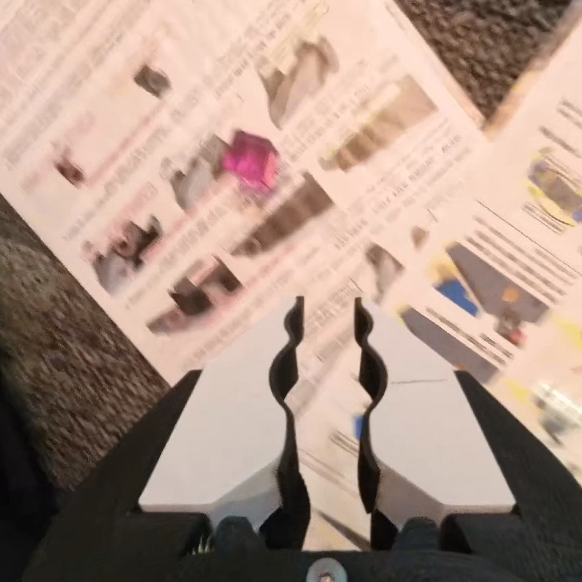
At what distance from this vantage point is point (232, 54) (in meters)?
0.263

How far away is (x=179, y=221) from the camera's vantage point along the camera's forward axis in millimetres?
276

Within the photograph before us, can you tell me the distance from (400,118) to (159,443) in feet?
0.785

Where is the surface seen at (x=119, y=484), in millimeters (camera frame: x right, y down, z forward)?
(-32, 37, 67)

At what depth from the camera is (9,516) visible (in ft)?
0.964

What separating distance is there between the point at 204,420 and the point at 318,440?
19.7cm

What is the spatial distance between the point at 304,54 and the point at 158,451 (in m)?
0.259

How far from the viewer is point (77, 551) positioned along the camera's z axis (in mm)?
57

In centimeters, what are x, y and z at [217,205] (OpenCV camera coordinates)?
(-4.9, -5.8, 26.9)

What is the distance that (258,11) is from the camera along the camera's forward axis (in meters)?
0.258

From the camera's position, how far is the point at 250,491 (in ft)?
0.213

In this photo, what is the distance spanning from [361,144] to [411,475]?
0.226 metres

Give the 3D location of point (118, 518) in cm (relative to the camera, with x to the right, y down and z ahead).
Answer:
(-2.9, 4.0, 6.1)

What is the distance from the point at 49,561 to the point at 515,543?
74 mm

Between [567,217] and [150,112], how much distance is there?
288mm

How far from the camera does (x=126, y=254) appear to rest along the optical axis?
0.938 feet

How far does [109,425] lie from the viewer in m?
0.296

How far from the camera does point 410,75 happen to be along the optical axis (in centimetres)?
23.8
